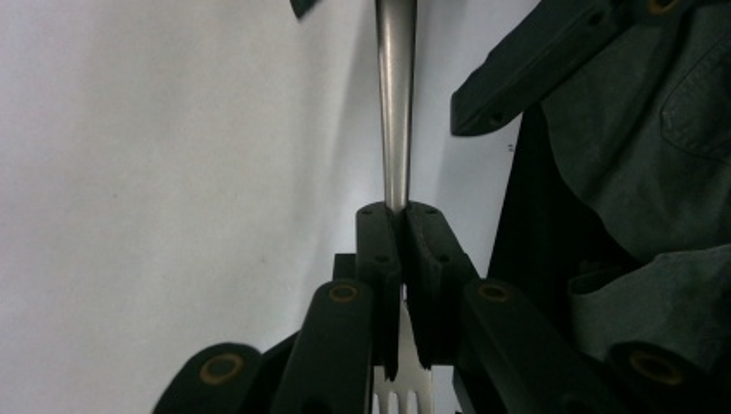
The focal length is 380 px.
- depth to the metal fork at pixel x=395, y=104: 8.7 cm
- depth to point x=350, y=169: 14.4 cm
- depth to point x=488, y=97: 9.5 cm
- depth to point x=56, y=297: 13.1 cm
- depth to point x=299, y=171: 14.1 cm
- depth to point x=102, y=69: 13.0 cm
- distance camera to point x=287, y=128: 14.0 cm
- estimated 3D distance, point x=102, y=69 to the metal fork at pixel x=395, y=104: 11.0 cm
